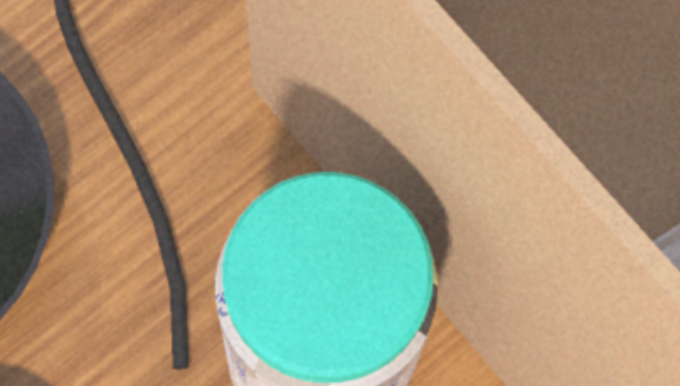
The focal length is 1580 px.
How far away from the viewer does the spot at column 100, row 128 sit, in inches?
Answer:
Estimated at 26.1 inches.
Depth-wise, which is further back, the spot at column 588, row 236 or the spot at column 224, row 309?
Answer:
The spot at column 224, row 309, it's more distant.
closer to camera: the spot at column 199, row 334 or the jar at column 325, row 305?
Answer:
That's the jar at column 325, row 305.
